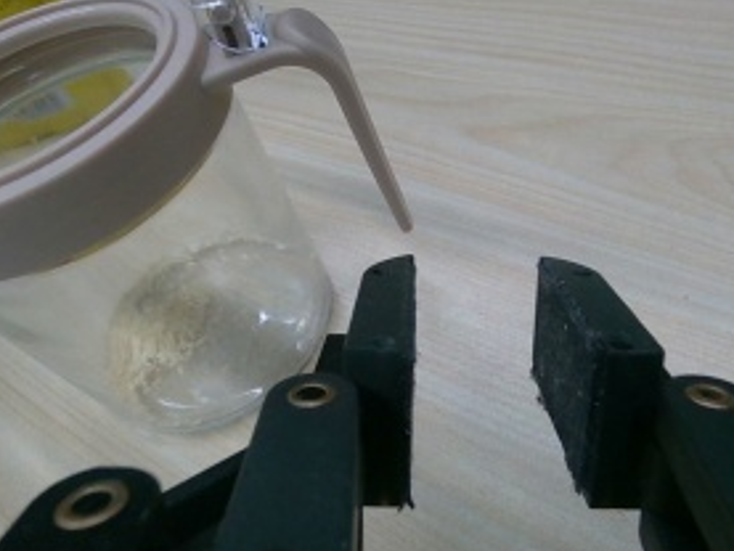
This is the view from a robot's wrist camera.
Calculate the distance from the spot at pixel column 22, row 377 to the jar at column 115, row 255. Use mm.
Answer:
roughly 116 mm
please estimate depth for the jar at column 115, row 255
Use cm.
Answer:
It's about 11.8 cm away.
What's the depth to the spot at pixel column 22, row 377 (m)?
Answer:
The camera is 0.206 m from the spot at pixel column 22, row 377.
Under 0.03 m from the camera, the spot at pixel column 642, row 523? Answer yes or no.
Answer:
no
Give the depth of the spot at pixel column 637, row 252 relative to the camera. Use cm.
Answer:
That's 17.1 cm.
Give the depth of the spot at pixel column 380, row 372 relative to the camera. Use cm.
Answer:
Roughly 7.6 cm.
